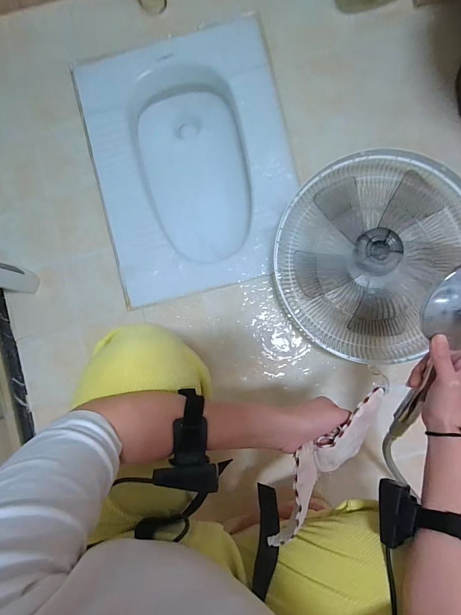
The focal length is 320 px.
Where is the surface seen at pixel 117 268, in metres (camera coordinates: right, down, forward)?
(-0.258, -0.087, 0.750)

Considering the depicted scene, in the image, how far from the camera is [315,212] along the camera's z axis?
0.67 m

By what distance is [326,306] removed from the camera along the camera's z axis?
676 mm

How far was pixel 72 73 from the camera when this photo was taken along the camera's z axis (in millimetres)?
802

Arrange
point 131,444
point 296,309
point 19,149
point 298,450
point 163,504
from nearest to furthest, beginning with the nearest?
point 131,444
point 298,450
point 163,504
point 296,309
point 19,149

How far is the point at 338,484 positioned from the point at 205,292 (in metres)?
0.52

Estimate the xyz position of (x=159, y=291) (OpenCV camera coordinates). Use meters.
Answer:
(-0.161, -0.034, 0.734)

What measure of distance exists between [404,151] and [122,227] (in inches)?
24.51

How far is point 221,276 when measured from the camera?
73.0 centimetres

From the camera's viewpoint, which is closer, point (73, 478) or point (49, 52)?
point (73, 478)

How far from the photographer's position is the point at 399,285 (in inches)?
25.15

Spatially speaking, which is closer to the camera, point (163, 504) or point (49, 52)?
point (163, 504)

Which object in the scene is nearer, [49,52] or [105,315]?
[105,315]

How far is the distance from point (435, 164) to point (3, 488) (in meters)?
0.82

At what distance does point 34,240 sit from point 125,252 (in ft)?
0.69

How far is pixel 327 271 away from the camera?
2.221ft

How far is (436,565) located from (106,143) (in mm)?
952

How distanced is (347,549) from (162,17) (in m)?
1.11

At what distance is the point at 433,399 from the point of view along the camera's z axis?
357 millimetres

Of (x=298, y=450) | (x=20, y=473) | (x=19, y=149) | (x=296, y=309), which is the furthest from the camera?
(x=19, y=149)

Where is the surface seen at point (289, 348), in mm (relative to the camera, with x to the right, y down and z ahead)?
(133, 92, 694)

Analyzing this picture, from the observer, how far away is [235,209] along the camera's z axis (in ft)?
2.89

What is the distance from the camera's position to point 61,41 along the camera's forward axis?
0.81 metres
